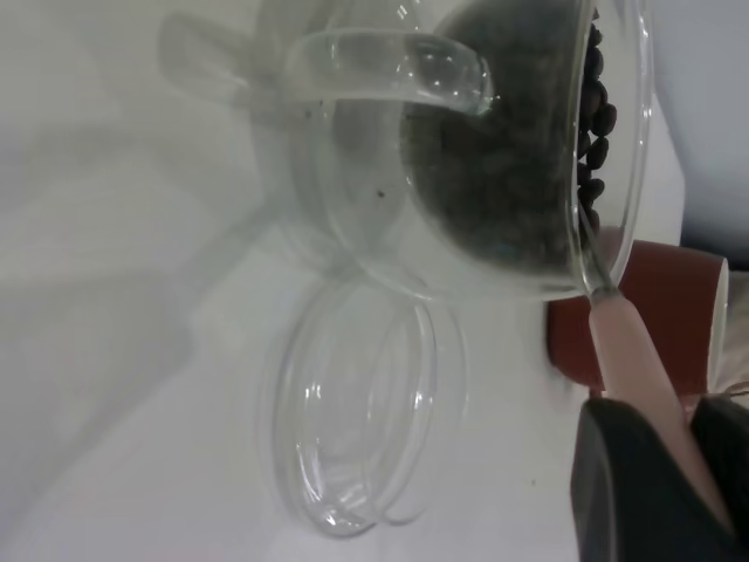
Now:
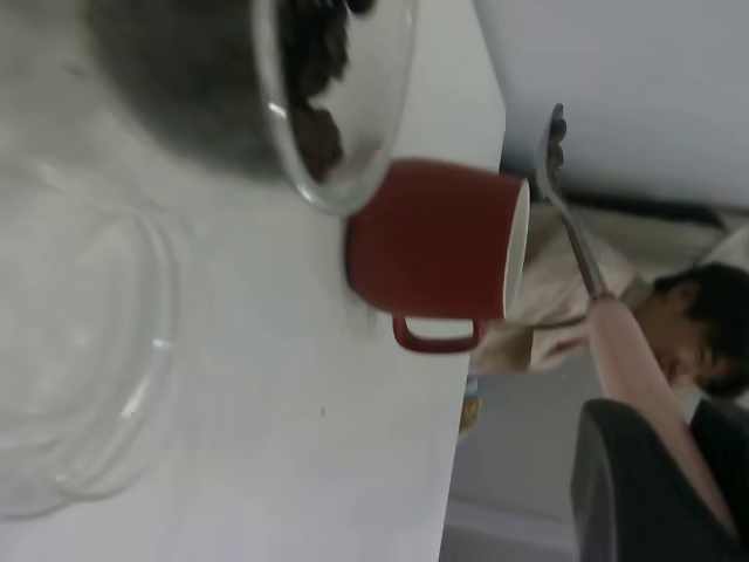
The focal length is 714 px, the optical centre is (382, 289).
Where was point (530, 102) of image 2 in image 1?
[711, 173]
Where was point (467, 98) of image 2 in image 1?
[650, 176]
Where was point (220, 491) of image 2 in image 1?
[455, 539]
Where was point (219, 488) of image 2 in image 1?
[454, 537]
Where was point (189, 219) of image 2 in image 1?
[440, 301]
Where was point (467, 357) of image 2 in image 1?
hidden
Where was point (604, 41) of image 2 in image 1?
out of view
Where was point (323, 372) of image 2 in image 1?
[531, 438]
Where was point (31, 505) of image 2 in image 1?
[338, 531]
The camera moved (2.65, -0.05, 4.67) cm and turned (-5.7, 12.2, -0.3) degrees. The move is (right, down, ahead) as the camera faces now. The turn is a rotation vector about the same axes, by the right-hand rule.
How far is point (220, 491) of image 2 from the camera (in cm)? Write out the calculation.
In image 1: (455, 539)
Lens distortion: small
Without the rotation = (455, 539) rotated by (5.7, -12.2, 0.3) degrees = (301, 462)
Shift in x = 301 - 220 = 81 px
Pixels from centre = 301 - 382 = -81 px
Depth = (focal length * move right - pixels from centre * move ahead) / shift = (714 * 2.65 - (-81) * 4.67) / 81 = (1892.1 - (-378.27)) / 81 = 2270.37 / 81 = 28.0 cm
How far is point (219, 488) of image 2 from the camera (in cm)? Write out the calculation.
In image 1: (454, 537)
Lens distortion: small
Without the rotation = (454, 537) rotated by (5.7, -12.2, 0.3) degrees = (300, 460)
Shift in x = 300 - 219 = 81 px
Pixels from centre = 300 - 382 = -82 px
Depth = (focal length * move right - pixels from centre * move ahead) / shift = (714 * 2.65 - (-82) * 4.67) / 81 = (1892.1 - (-382.94)) / 81 = 2275.04 / 81 = 28.1 cm
